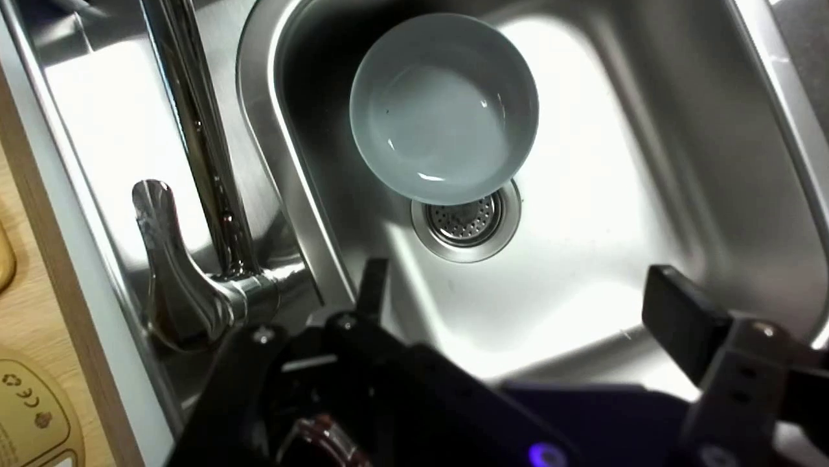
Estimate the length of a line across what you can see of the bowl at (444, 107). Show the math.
True span ≈ 18.0 cm
Edge pixels: (349, 109), (538, 109)
Span in pixels = 538 − 349 = 189 px
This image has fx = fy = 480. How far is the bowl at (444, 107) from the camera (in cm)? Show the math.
Depth = focal length × true span ÷ span in pixels = 480 × 18.0 ÷ 189 = 45.7 cm
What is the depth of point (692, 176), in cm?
47.5
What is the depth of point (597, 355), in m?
0.501
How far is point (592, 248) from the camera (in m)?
0.503
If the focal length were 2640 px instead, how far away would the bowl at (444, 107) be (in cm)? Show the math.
Depth = focal length × true span ÷ span in pixels = 2640 × 18.0 ÷ 189 = 251.4 cm
